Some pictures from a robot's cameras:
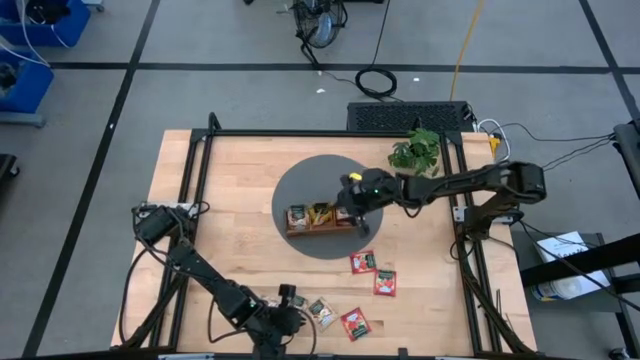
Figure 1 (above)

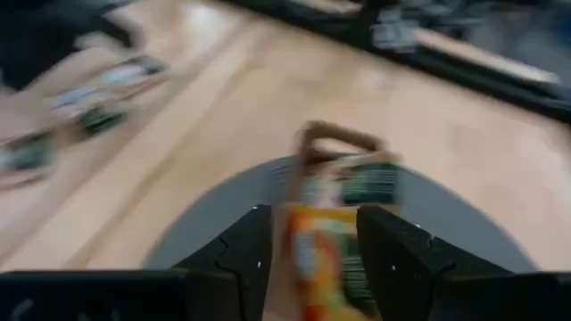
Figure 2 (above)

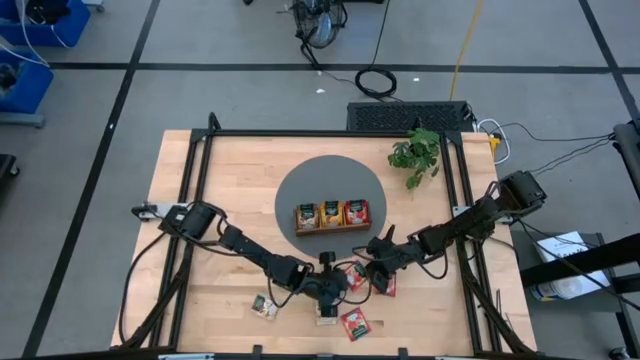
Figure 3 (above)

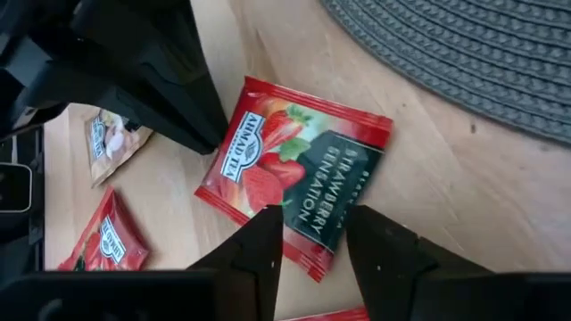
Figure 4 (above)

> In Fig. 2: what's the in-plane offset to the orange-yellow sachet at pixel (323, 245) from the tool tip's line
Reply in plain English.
To center the orange-yellow sachet at pixel (323, 245) on the tool axis, the gripper moves 0.014 m to the right and 0.067 m down.
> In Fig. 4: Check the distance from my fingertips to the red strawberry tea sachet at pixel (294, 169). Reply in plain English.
Measured from the fingertips, the red strawberry tea sachet at pixel (294, 169) is 0.021 m away.
